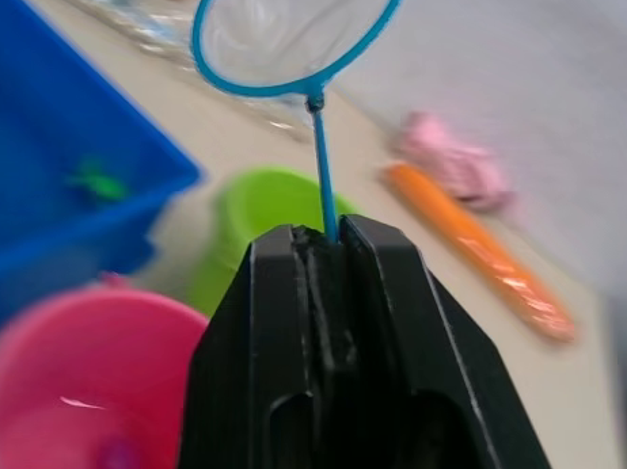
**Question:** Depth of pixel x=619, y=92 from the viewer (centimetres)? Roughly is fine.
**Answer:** Roughly 64 cm from the viewpoint.

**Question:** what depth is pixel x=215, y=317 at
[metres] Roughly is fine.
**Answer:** It's about 0.07 m away.

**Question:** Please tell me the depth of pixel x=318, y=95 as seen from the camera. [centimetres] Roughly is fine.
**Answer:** Somewhere near 18 cm.

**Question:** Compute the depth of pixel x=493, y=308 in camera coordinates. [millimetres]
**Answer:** The camera is 596 mm from pixel x=493, y=308.

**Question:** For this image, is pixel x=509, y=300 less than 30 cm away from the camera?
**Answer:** no

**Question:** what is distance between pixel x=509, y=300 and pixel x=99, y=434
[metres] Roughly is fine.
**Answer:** Estimated: 0.48 m.

